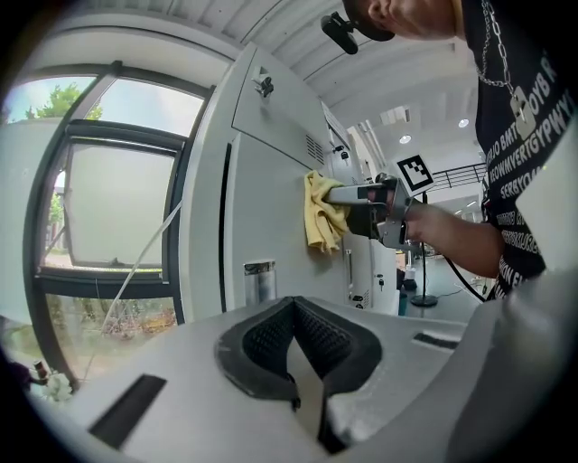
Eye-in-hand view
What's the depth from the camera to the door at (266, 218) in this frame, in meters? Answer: 0.163
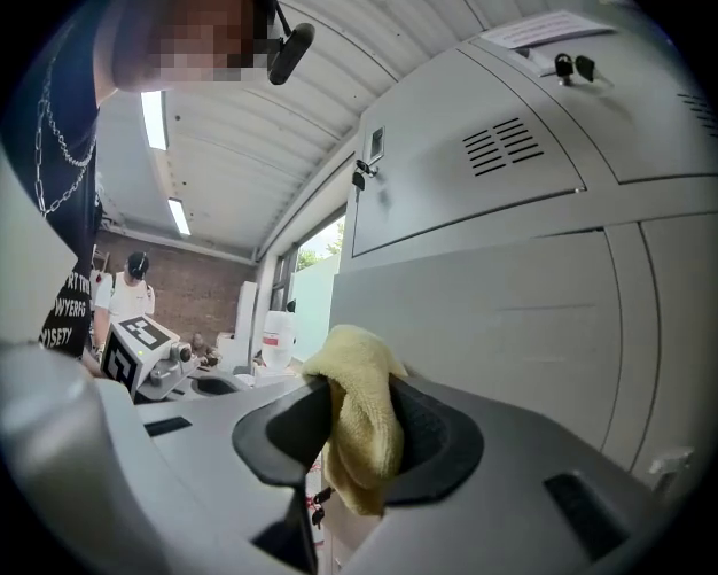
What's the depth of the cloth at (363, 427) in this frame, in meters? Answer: 0.073
